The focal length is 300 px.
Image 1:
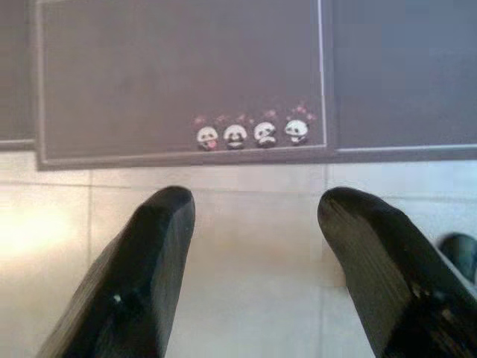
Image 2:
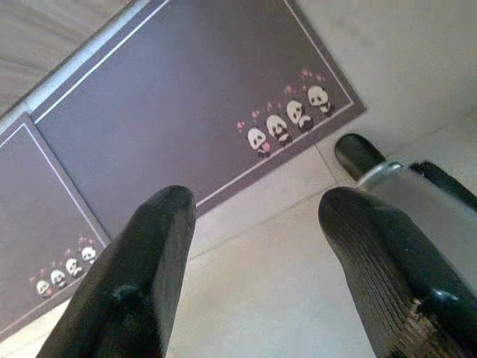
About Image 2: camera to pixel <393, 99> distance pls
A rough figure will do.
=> Approximately 0.58 m.
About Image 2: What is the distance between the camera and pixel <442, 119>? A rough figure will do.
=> The depth is 0.57 m.
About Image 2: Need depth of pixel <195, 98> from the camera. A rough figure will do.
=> Around 0.65 m.
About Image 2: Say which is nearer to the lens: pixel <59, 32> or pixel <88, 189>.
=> Pixel <59, 32> is closest.
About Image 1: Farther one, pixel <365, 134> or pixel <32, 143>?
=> Pixel <32, 143> is further away.
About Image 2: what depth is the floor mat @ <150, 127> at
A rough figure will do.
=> 0.68 m, roughly.
